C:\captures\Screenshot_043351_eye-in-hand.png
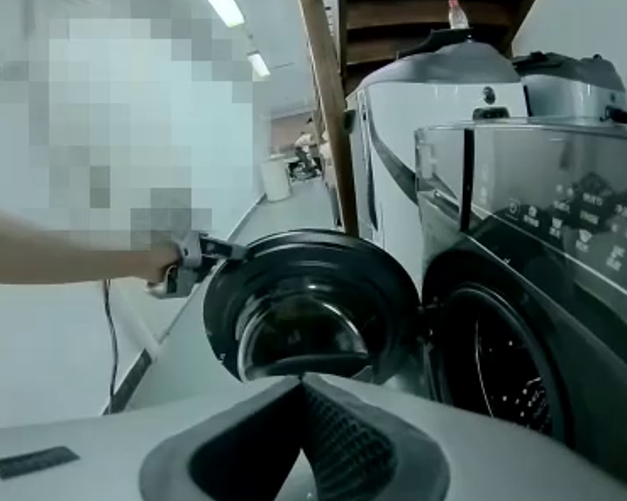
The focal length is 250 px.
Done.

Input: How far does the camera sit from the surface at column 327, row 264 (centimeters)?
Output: about 45.5 centimetres
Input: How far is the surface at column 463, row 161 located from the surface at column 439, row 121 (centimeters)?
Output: about 48.1 centimetres
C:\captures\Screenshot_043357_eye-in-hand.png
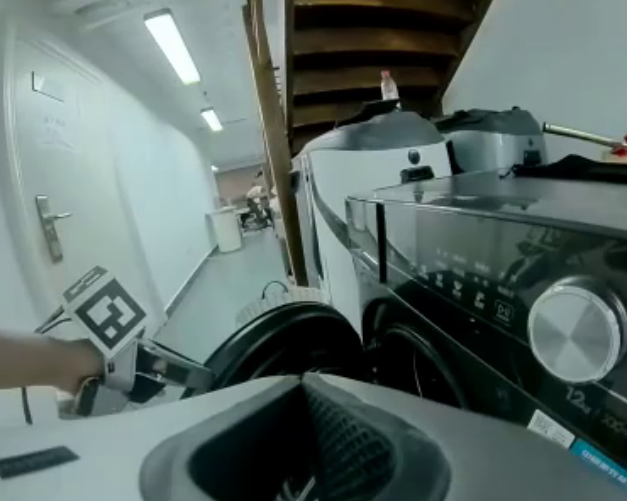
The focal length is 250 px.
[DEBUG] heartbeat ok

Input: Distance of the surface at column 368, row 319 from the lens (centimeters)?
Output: about 52.2 centimetres
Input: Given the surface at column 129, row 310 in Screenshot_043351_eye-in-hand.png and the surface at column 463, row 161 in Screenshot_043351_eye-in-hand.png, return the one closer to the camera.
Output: the surface at column 463, row 161 in Screenshot_043351_eye-in-hand.png
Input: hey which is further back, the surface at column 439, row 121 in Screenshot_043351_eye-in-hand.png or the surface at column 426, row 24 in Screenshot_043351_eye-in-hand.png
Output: the surface at column 426, row 24 in Screenshot_043351_eye-in-hand.png
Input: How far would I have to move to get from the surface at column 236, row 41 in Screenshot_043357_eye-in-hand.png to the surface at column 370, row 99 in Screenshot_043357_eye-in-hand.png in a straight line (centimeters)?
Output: about 166.9 centimetres
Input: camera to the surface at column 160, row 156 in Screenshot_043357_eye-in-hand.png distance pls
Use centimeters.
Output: about 260.6 centimetres
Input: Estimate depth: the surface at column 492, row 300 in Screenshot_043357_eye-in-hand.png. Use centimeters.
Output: about 18.9 centimetres
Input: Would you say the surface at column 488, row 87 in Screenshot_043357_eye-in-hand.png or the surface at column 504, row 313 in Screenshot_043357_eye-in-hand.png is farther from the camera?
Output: the surface at column 488, row 87 in Screenshot_043357_eye-in-hand.png
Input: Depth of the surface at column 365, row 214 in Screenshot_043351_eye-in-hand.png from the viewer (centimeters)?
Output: about 113.9 centimetres
